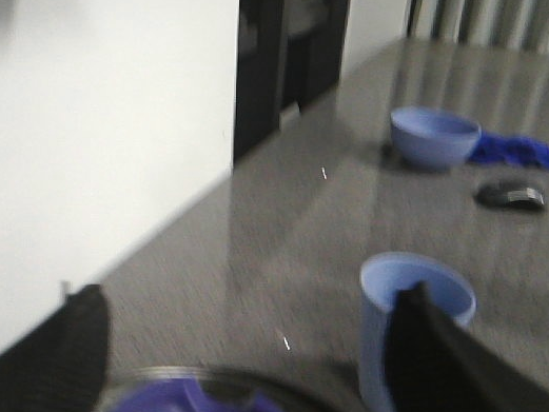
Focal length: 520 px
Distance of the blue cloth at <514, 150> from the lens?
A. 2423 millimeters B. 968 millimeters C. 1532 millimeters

B

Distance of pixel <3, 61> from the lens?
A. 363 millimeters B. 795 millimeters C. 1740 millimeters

A

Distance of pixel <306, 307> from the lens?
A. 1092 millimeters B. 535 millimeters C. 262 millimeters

B

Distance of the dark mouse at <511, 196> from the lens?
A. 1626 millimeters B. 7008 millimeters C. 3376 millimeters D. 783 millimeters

D

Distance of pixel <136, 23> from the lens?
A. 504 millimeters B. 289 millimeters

A

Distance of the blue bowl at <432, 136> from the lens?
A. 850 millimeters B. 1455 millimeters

A

